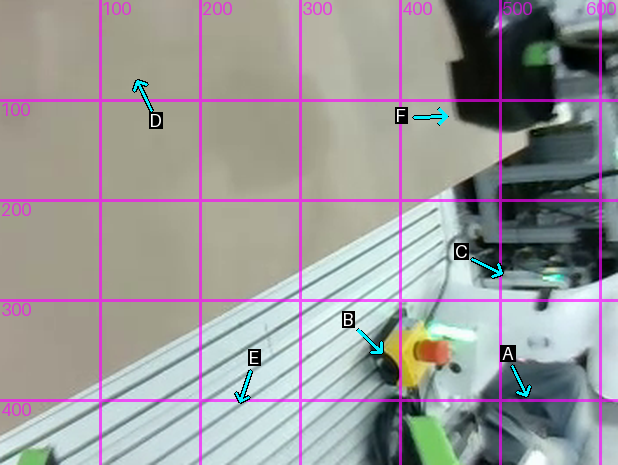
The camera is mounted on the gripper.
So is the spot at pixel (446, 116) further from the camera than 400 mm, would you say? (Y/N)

Y

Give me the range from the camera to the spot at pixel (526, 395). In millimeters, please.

2850 mm

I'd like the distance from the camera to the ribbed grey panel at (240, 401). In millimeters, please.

733 mm

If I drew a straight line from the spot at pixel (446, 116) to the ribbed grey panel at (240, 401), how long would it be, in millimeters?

463 mm

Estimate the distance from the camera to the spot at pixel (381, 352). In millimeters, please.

957 mm

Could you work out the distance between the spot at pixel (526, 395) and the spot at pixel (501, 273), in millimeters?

610 mm

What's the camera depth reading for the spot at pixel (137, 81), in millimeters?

460 mm

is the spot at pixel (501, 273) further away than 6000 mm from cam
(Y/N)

N

